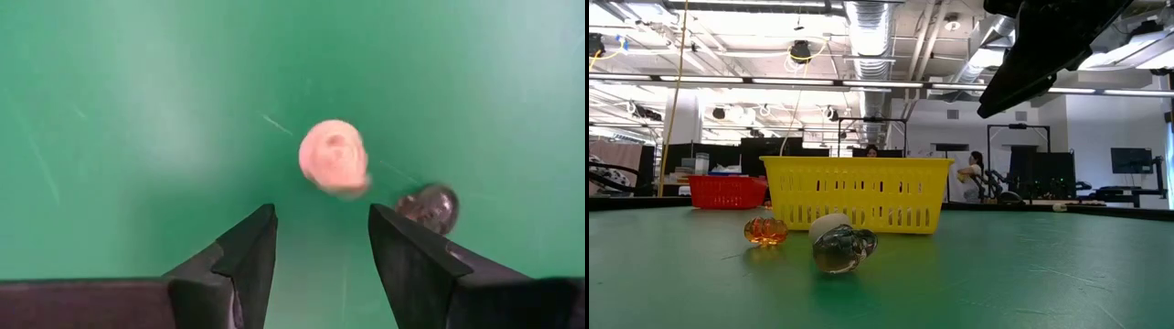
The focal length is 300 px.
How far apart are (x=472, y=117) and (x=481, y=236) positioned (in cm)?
5.1

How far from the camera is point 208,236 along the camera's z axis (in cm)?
11.8

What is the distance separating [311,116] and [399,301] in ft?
0.231

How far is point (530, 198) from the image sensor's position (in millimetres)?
126

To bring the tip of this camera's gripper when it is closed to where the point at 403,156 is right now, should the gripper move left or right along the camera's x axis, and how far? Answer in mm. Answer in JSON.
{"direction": "right", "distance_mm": 34}

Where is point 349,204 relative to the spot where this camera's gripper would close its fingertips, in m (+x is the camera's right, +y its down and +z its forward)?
(0.012, -0.004, 0.013)

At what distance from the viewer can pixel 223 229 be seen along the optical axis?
0.387 feet

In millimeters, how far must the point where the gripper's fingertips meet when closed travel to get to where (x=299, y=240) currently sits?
18

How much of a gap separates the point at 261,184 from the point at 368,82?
58 millimetres

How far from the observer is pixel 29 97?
10.4 centimetres

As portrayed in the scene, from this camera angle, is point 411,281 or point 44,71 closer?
point 411,281

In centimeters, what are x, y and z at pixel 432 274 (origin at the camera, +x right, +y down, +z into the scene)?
(3.0, 2.4, 6.5)

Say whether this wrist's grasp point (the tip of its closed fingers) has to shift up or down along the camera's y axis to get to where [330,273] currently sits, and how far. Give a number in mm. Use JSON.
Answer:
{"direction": "down", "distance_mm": 26}

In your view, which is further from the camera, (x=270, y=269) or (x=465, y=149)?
(x=465, y=149)

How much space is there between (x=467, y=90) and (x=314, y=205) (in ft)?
0.254

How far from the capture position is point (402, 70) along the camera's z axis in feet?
0.382

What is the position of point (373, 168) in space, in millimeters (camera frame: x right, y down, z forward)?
(32, 1, 121)

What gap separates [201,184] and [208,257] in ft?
0.171

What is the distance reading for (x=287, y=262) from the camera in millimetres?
122

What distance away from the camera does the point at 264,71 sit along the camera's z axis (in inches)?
4.42

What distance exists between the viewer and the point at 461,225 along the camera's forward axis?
0.124m

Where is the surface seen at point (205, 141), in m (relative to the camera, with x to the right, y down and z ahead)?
(-0.034, -0.009, 0.113)

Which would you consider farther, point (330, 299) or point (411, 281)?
point (330, 299)

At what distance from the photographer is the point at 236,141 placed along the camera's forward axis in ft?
0.375

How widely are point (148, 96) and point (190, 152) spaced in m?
0.025
